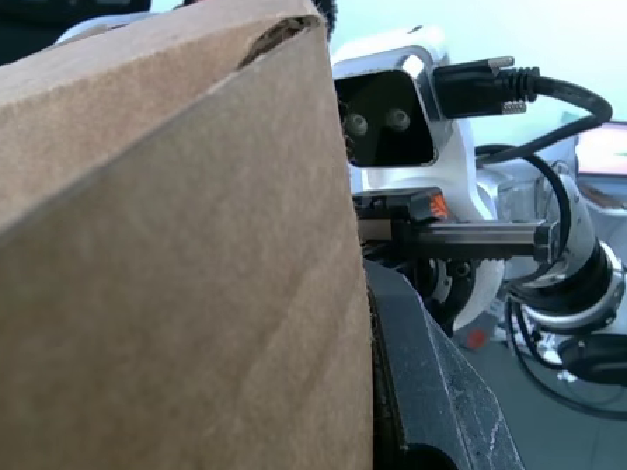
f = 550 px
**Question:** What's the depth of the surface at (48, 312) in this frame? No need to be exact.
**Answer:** Its depth is about 9cm.

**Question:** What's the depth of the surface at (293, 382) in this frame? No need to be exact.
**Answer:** Its depth is about 10cm.

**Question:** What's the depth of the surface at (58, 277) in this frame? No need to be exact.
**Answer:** Its depth is about 9cm.

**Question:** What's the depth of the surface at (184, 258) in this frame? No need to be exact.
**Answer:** Its depth is about 9cm.

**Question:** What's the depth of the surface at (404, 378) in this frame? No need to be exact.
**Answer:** Its depth is about 9cm.

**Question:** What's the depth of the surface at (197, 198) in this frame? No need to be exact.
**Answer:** Its depth is about 9cm.

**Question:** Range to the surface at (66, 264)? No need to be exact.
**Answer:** It's roughly 9cm from the lens.

